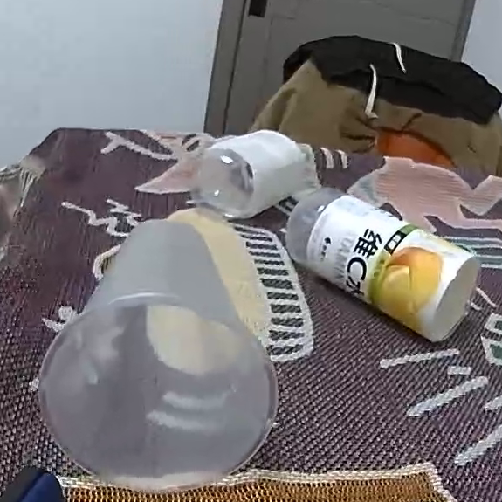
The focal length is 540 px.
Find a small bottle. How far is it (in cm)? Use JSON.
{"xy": [416, 277], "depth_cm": 32.1}
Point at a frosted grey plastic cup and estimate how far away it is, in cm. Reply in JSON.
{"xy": [158, 391], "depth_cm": 19.4}
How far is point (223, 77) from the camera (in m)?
1.65
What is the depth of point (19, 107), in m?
1.53
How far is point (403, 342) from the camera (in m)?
0.34
